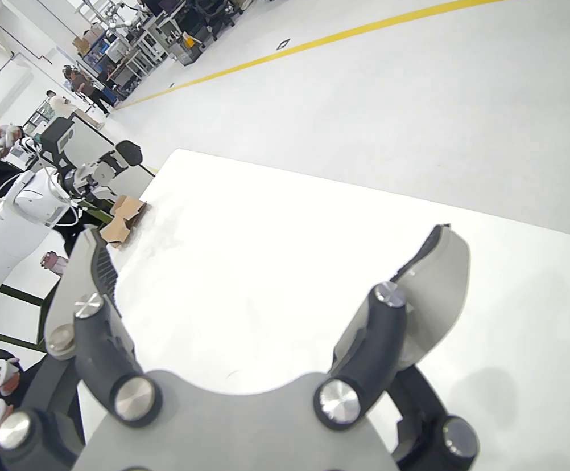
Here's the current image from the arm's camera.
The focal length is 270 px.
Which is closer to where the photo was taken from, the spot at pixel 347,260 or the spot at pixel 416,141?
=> The spot at pixel 347,260 is closer.
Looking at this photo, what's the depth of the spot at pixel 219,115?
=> Its depth is about 2.28 meters.
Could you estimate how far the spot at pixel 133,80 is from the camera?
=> 4.23 meters, roughly.
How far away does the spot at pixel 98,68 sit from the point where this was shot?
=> Around 3.95 meters.
